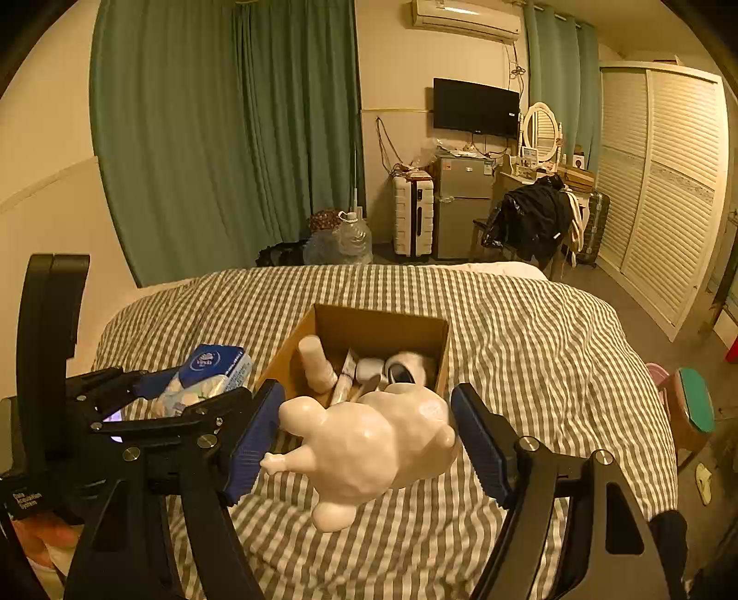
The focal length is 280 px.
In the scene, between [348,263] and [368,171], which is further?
[368,171]

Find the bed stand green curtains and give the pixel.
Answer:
(222, 139)

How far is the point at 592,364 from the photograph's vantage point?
41.9cm

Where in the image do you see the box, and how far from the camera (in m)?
[369, 323], 0.439 m

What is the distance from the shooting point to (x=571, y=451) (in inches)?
12.19

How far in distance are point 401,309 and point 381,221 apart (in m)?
1.94

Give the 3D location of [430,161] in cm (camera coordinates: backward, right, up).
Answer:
(-201.0, 48.7, 117.9)

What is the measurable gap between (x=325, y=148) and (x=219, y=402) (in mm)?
2412

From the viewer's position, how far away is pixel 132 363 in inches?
16.70

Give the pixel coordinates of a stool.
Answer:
(692, 406)

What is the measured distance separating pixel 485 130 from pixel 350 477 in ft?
8.06

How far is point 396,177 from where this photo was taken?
6.045 ft

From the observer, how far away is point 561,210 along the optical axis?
3.593ft

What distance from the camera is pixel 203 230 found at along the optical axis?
1362 millimetres

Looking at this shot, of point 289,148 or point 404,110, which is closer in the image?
point 404,110

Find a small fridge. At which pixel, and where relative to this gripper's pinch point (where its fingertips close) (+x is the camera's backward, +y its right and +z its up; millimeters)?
[463, 202], offset (-1743, 683, 806)

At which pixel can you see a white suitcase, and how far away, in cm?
[412,217], 191.0 cm

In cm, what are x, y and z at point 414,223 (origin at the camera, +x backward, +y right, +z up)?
(-194.1, 32.6, 61.0)

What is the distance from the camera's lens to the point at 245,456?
6.9 centimetres

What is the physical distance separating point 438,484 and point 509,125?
97.73 inches

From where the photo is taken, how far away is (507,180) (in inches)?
73.34

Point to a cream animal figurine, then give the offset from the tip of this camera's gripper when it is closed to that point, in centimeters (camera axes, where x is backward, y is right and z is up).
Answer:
(369, 453), offset (4.5, -0.1, -1.0)

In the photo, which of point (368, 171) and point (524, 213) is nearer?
point (524, 213)
